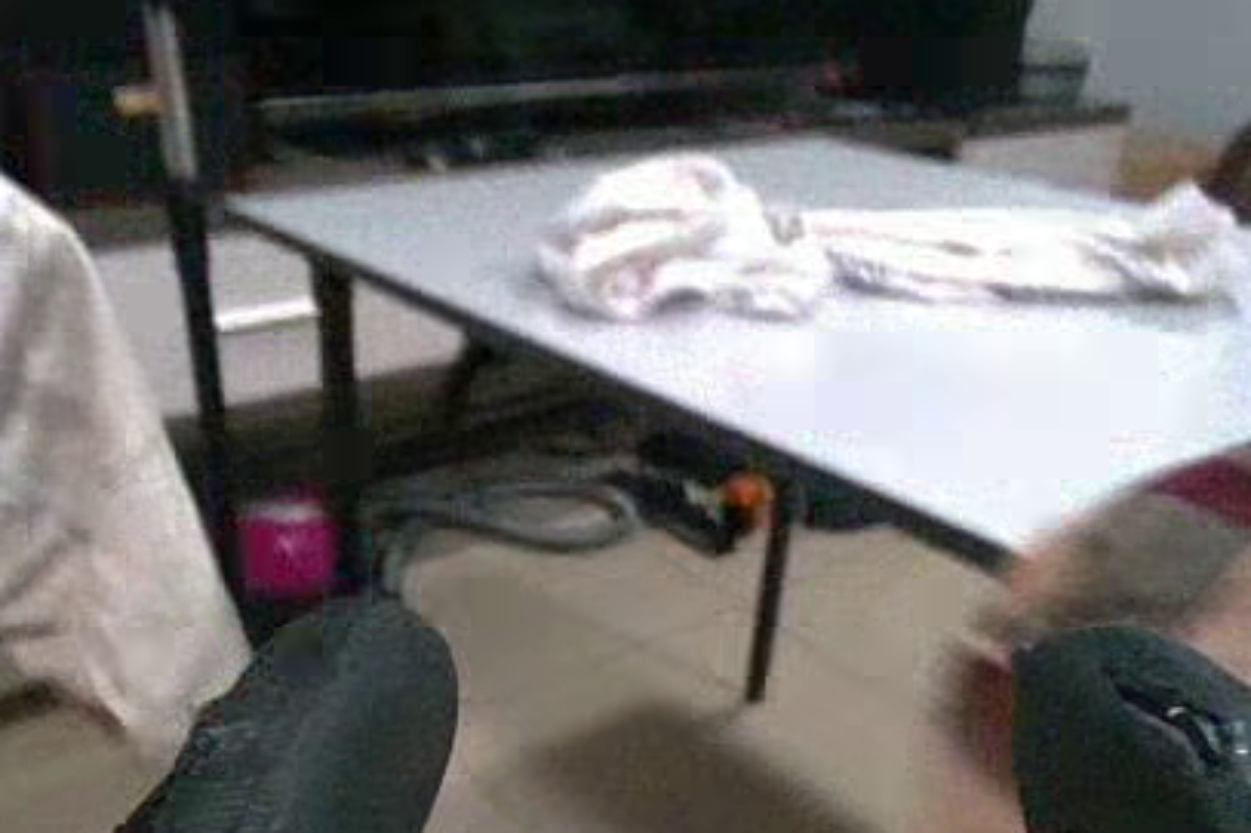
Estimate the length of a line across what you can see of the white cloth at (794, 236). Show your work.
True size ≈ 43.7 cm
Opposite edges: (545, 236), (1234, 236)
Apparent size = 1234 - 545 = 689 px
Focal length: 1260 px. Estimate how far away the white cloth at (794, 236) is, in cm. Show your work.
Distance from the camera = focal length · true size / apparent size = 1260 · 43.7 / 689 = 79.9 cm
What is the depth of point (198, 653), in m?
0.847
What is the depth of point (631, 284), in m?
0.736
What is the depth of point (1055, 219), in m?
0.815
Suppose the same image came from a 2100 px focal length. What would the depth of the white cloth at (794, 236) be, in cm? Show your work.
Distance from the camera = focal length · true size / apparent size = 2100 · 43.7 / 689 = 133.2 cm
